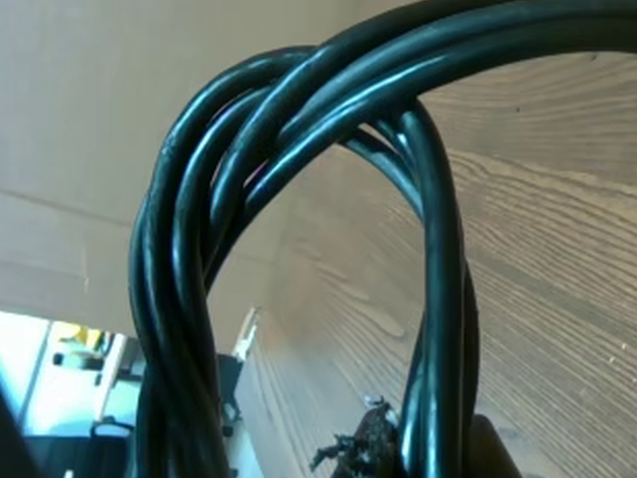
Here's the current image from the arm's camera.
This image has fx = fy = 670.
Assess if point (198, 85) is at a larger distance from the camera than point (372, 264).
yep
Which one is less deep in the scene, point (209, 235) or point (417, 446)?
point (417, 446)
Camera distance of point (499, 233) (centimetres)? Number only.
47.4
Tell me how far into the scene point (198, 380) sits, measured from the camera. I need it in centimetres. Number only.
11.6
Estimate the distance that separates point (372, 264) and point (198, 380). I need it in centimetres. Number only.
56.7
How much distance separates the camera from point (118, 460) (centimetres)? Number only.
386.9
